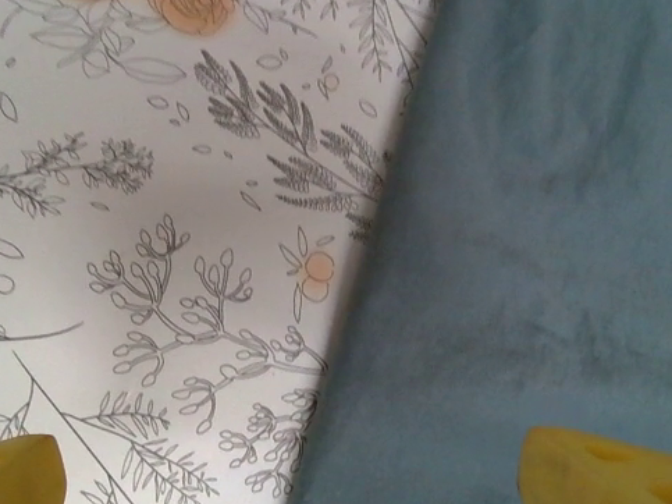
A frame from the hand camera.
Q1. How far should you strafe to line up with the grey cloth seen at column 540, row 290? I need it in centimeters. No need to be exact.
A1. 10 centimeters right

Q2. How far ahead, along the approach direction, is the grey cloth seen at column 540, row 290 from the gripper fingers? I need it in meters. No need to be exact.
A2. 0.11 meters

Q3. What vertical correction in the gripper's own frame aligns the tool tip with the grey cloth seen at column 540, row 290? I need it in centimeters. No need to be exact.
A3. 3 centimeters down

